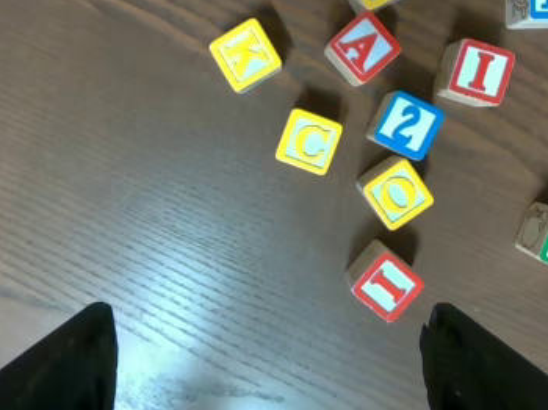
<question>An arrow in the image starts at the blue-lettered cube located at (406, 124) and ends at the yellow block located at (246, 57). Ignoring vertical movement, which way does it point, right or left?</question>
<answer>Left</answer>
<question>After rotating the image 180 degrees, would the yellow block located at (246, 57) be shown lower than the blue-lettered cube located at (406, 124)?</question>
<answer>Yes</answer>
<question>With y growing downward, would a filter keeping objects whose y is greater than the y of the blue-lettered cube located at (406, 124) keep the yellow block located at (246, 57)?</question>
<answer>No</answer>
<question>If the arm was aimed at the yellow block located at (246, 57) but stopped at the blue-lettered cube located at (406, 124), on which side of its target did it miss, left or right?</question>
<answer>Right</answer>
